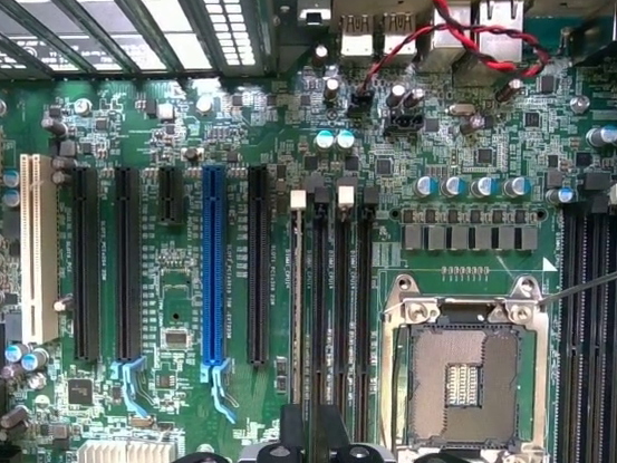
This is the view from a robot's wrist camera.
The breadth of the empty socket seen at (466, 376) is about 1.9 in.
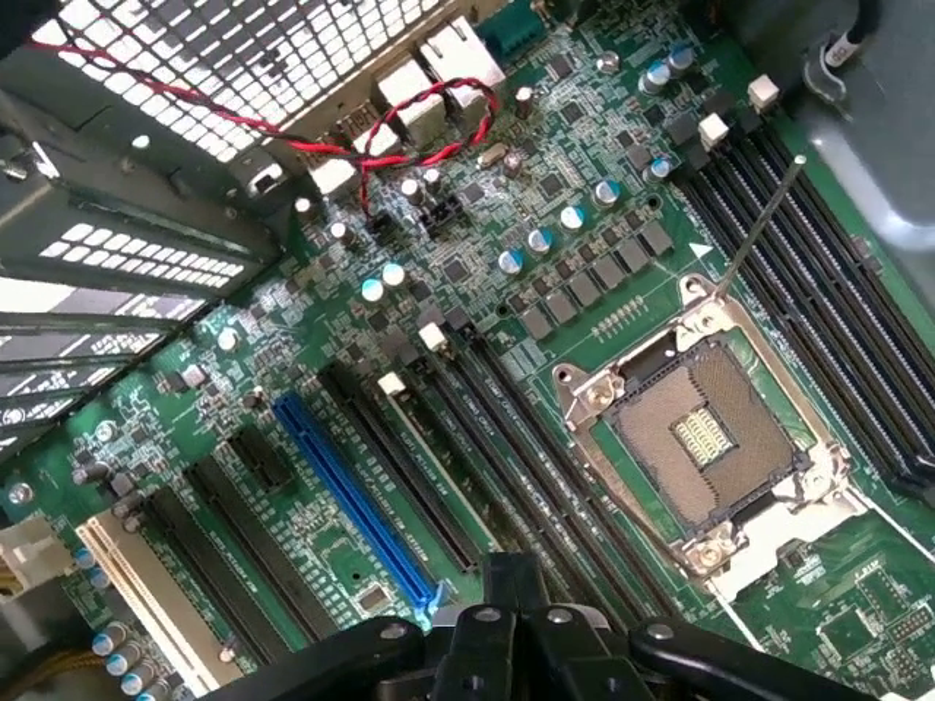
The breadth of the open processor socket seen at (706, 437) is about 3.1 in.
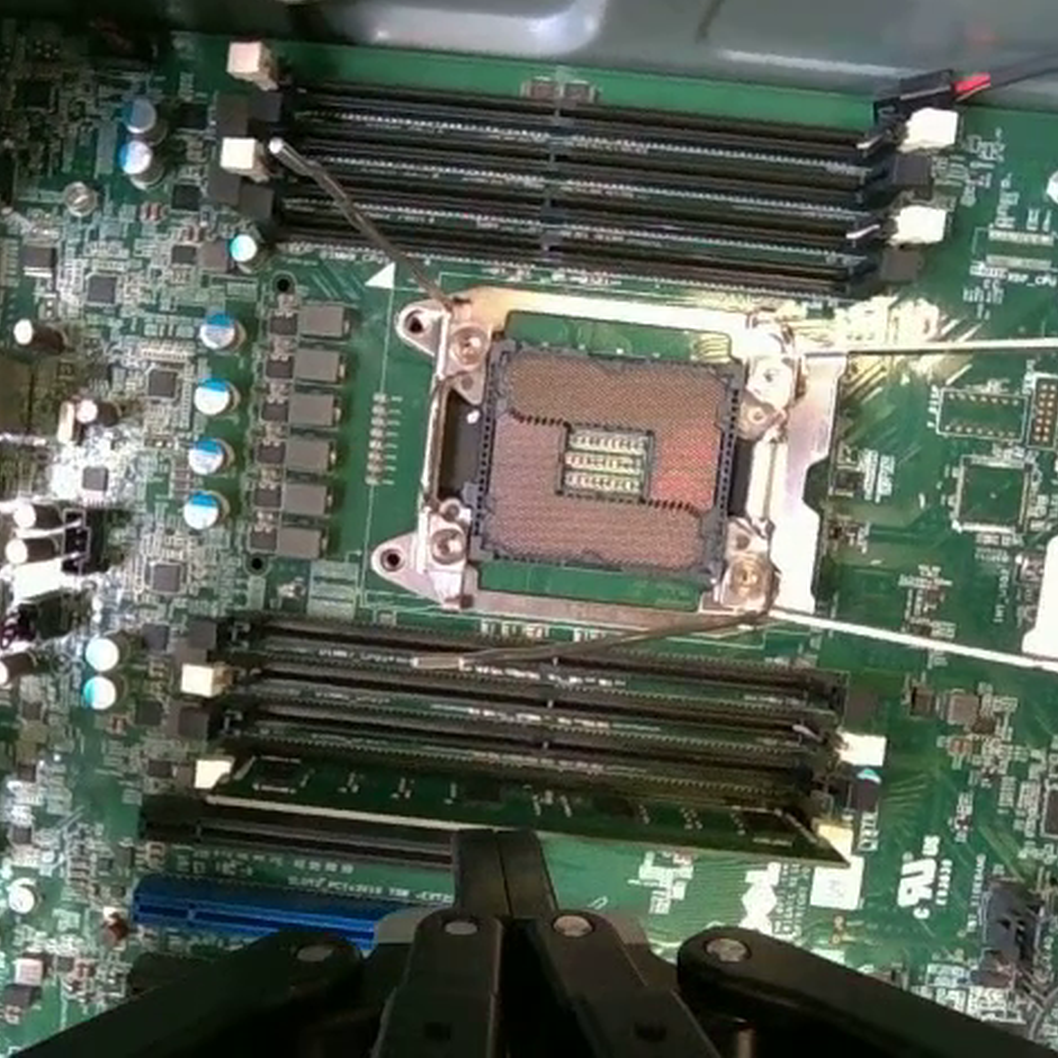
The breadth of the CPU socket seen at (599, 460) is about 2.3 in.
